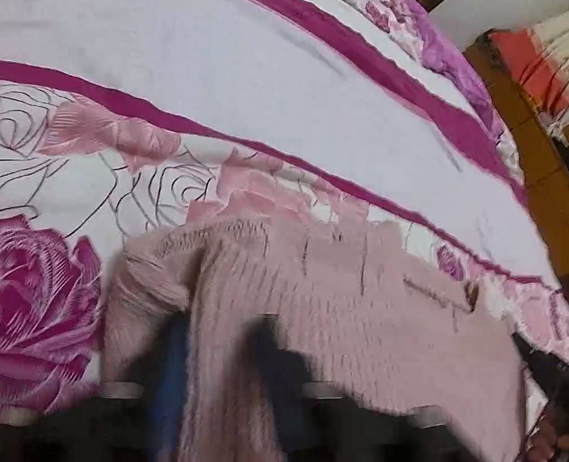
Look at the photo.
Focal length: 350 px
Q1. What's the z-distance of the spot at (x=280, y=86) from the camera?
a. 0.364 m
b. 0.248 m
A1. b. 0.248 m

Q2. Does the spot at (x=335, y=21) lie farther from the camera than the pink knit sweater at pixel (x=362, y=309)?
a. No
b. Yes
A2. b. Yes

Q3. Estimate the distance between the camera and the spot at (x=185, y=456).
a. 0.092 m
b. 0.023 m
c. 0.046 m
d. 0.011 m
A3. a. 0.092 m

